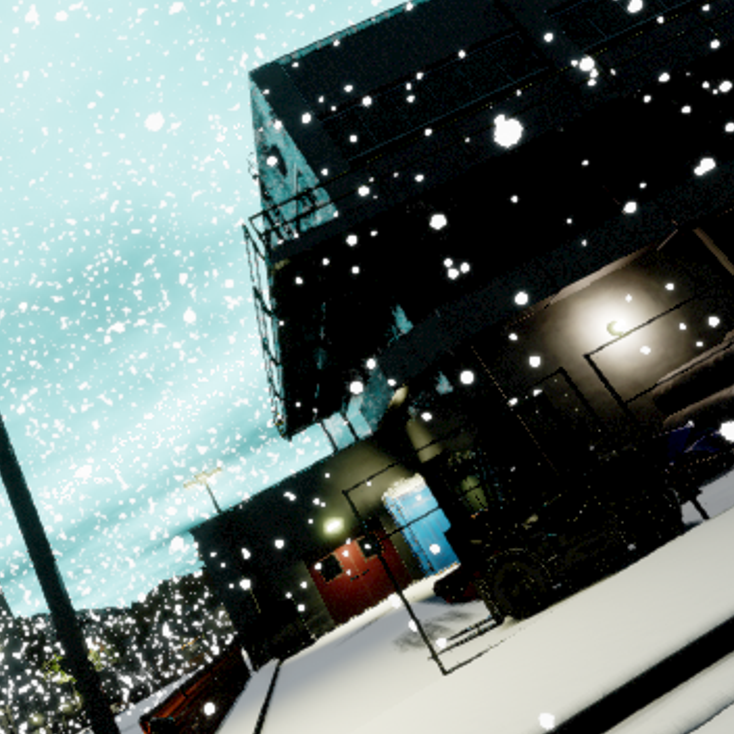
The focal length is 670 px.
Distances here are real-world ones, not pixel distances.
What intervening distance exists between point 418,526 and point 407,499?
34.8 inches

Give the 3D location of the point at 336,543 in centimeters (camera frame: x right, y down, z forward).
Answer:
(-125, 603, 2348)

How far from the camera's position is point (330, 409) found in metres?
31.5

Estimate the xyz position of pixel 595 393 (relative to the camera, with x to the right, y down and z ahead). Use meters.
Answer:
(5.39, 0.57, 17.40)

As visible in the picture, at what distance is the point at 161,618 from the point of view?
77081 millimetres

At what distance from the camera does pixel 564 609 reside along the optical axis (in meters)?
7.18

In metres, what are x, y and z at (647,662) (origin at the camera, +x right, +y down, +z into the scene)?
(1.67, 1.80, 4.52)

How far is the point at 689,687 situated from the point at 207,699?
33.7 feet

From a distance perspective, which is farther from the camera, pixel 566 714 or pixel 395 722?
pixel 395 722

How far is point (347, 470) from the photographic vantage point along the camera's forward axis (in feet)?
79.4

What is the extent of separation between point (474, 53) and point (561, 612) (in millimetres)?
17981

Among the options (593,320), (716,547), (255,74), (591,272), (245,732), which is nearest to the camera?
(716,547)

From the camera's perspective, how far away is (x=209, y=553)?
22605mm

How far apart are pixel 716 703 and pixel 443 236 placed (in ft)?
49.1

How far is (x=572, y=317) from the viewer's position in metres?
18.0

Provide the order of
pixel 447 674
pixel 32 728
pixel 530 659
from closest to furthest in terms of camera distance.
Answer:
pixel 530 659
pixel 447 674
pixel 32 728

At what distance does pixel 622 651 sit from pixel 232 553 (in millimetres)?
19485

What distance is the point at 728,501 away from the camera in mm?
9106

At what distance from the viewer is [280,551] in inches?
909

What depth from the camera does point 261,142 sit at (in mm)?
22595

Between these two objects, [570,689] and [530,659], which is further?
[530,659]

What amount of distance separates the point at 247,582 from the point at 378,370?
9.91 m

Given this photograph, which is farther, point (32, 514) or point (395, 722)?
point (32, 514)
